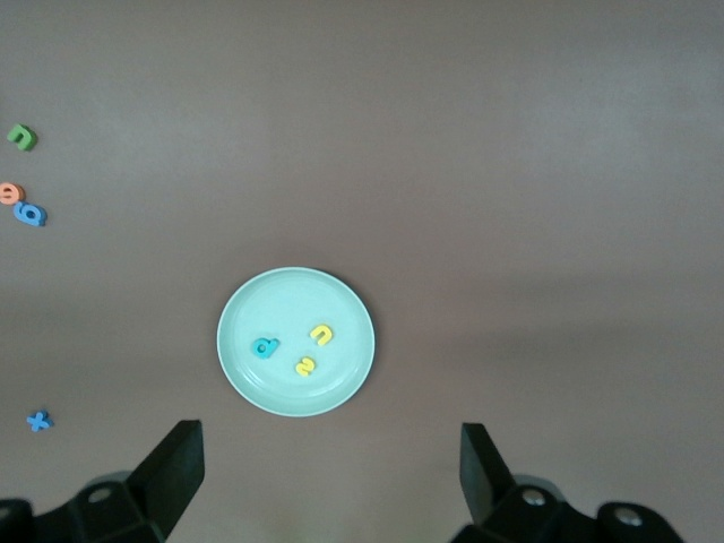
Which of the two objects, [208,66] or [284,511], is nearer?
[208,66]

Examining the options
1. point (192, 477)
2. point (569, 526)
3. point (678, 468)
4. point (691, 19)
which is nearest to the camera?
point (569, 526)

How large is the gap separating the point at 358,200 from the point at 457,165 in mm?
130

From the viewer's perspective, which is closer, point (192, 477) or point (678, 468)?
point (192, 477)

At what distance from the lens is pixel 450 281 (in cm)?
56.4

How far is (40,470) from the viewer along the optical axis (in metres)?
0.611

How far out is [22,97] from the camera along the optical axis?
52.0 cm

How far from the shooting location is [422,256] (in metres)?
0.558

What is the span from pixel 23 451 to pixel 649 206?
90.3cm

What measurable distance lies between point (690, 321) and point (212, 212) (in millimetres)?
639

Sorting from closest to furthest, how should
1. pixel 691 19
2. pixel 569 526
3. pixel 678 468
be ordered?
pixel 569 526
pixel 691 19
pixel 678 468

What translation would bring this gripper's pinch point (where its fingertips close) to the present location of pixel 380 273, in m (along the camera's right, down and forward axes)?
(0.031, -0.060, 0.398)

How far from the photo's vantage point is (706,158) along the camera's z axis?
53.8 centimetres

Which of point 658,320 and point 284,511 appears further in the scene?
point 284,511

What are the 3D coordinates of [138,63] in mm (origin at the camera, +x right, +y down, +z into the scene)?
(-268, -249, 514)

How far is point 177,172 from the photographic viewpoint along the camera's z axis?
1.764ft

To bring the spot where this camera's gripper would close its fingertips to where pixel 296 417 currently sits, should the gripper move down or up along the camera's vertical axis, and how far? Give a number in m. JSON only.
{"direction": "down", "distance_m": 0.139}

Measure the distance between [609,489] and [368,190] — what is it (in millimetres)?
542

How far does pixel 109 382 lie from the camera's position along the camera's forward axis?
1.931ft

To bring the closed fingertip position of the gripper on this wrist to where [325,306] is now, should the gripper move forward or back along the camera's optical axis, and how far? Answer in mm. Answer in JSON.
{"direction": "forward", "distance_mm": 399}

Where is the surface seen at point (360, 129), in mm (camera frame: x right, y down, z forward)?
(-6, -174, 530)

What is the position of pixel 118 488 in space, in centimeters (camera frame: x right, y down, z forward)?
(-6.1, 5.4, 10.8)

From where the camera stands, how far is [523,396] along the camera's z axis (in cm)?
59.3

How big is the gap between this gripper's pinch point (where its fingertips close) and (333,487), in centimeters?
51.7

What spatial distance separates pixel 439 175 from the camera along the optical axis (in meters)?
0.540

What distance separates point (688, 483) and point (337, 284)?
0.574 metres

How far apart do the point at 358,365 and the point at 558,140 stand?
37.6 centimetres
